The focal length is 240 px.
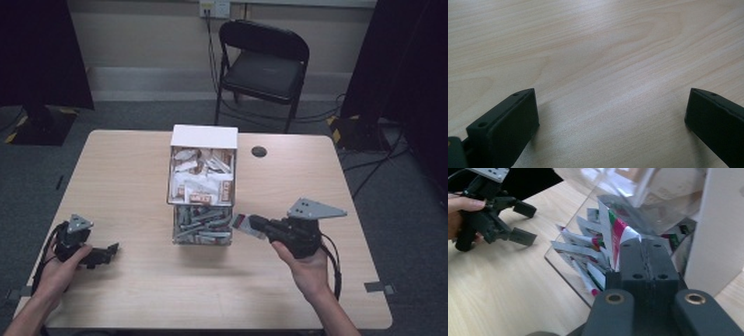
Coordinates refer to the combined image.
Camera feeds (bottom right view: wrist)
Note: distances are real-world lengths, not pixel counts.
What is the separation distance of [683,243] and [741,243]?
4.18 inches

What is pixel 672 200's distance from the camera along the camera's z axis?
161 mm

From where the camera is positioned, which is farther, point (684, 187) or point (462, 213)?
point (462, 213)

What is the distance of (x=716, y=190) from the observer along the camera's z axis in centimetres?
17.2

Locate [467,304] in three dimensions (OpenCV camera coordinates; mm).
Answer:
(-177, 72, 355)

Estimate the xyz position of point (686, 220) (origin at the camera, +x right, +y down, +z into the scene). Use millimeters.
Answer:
(71, -25, 183)

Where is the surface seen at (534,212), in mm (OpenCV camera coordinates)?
(-120, -79, 489)

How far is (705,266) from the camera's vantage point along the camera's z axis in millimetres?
218

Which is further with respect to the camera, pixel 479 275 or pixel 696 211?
pixel 479 275

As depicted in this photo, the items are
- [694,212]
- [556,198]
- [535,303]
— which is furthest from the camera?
[556,198]

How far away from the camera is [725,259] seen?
0.783 ft

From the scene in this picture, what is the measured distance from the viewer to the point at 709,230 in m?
0.193

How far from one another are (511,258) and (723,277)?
318 mm

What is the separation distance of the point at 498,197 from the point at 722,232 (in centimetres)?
38.2

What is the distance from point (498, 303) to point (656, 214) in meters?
0.267

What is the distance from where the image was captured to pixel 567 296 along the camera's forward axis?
320 millimetres

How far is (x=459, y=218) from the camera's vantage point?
424 millimetres

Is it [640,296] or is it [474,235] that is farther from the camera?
[474,235]

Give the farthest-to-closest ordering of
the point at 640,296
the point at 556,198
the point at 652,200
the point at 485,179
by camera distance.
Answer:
the point at 556,198, the point at 485,179, the point at 652,200, the point at 640,296

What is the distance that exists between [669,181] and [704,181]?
39mm

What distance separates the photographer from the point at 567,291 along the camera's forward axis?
327mm

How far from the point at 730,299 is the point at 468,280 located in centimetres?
36.9

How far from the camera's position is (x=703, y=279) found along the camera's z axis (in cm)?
22.9
